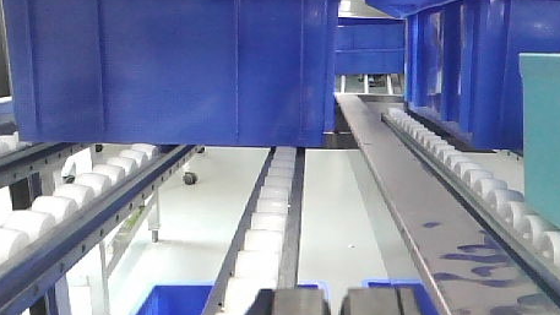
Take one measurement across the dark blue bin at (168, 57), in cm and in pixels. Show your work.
Actual size ≈ 31.6 cm
Edges: (9, 54), (334, 61)
Size in pixels = sqrt((334 - 9)^2 + (61 - 54)^2) = 325 px
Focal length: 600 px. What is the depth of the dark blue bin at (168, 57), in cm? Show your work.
Distance from the camera = focal length * actual size / size in pixels = 600 * 31.6 / 325 = 58.3 cm
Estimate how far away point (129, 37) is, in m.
0.59
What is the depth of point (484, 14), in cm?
59.7
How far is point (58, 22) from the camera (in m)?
0.59
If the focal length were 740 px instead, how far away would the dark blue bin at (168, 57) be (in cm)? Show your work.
Distance from the camera = focal length * actual size / size in pixels = 740 * 31.6 / 325 = 72.0 cm
